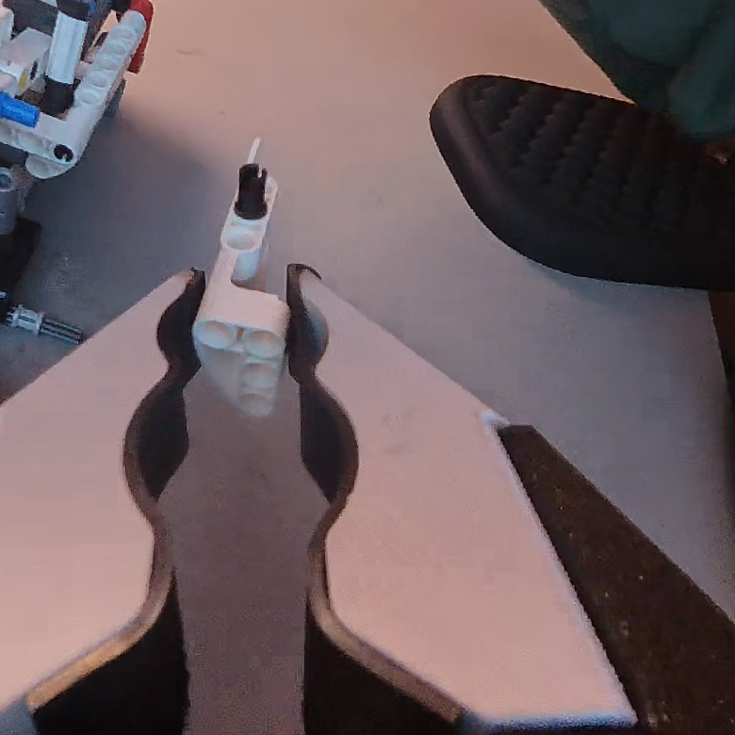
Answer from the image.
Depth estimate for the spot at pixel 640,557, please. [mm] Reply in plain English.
The spot at pixel 640,557 appears at a camera distance of 84 mm.

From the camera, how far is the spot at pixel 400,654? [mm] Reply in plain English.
The spot at pixel 400,654 lies at roughly 70 mm from the camera.

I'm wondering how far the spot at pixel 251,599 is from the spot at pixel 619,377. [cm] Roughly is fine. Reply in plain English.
The distance of the spot at pixel 619,377 from the spot at pixel 251,599 is about 19 cm.

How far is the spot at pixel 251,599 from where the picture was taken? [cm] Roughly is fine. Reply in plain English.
Along the camera's viewing axis, the spot at pixel 251,599 is 19 cm out.

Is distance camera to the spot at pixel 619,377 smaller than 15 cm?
no

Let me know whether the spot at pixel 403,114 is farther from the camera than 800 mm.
no

